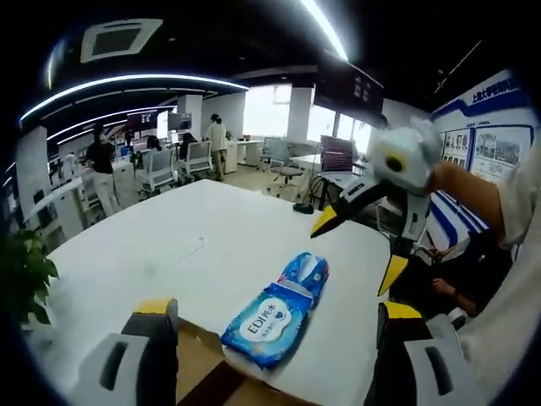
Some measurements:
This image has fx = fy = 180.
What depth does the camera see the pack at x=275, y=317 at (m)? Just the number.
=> 0.30
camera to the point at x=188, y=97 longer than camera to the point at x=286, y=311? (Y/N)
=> Y
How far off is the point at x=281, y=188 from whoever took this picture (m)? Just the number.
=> 3.29
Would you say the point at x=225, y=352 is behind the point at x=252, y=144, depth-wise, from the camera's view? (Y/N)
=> N
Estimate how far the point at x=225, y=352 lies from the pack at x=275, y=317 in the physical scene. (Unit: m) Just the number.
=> 0.12
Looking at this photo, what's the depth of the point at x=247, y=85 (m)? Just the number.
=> 3.97
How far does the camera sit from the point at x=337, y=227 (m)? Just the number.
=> 0.71
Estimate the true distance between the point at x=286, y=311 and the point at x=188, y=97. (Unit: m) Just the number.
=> 6.32
